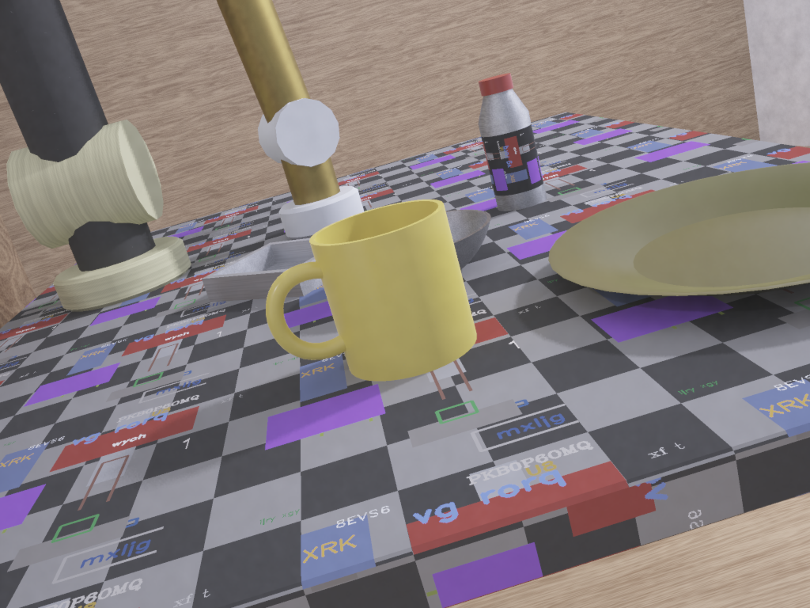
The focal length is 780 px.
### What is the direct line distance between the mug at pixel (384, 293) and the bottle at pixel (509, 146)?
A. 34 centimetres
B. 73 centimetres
A

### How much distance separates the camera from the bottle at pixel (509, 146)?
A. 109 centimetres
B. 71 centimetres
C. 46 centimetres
B

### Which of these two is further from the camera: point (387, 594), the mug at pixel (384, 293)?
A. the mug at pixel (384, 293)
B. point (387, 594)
A

